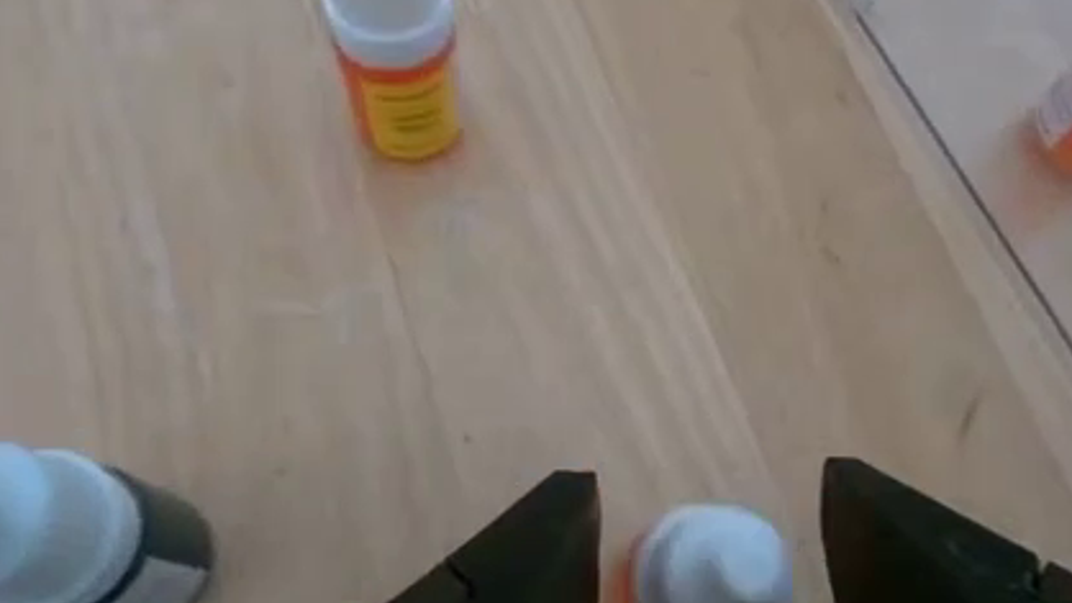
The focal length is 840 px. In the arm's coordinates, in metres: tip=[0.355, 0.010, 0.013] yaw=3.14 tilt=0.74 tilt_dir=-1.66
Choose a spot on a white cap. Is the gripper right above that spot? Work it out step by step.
White cap: pixel (703, 581)
Spot straight below the gripper: (690, 513)
Error right in the picture: about -0.005 m
Error up in the picture: about -0.014 m
Picture right, in the arm's axes = (cos(yaw), sin(yaw)) = (cos(3.14), sin(3.14)) = (-1.000, 0.002)
Picture up, in the arm's axes = (-sin(yaw), cos(yaw)) = (-0.002, -1.000)
Move = error right * picture right + error up * picture up = -0.005 * (-1.000, 0.002) + (-0.014) * (-0.002, -1.000) = (0.005, 0.014) m
New position = tip + move = (0.355, 0.010) + (0.005, 0.014) = (0.360, 0.024) m
Length of the move = sqrt(0.005^2 + 0.014^2) = 0.015 m
Lined up (within 0.02 m)? 0.015 < 0.02, so yes
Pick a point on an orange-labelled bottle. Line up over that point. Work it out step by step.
Orange-labelled bottle: pixel (385, 37)
Spot straight below the gripper: (690, 513)
Error right in the picture: about -0.045 m
Error up in the picture: about 0.058 m
Picture right, in the arm's axes = (cos(yaw), sin(yaw)) = (cos(3.14), sin(3.14)) = (-1.000, 0.002)
Picture up, in the arm's axes = (-sin(yaw), cos(yaw)) = (-0.002, -1.000)
Move = error right * picture right + error up * picture up = -0.045 * (-1.000, 0.002) + 0.058 * (-0.002, -1.000) = (0.045, -0.058) m
New position = tip + move = (0.355, 0.010) + (0.045, -0.058) = (0.400, -0.048) m
Length of the move = sqrt(0.045^2 + (-0.058)^2) = 0.073 m
Lined up before the move (within 0.02 m)? 0.073 >= 0.02, so no
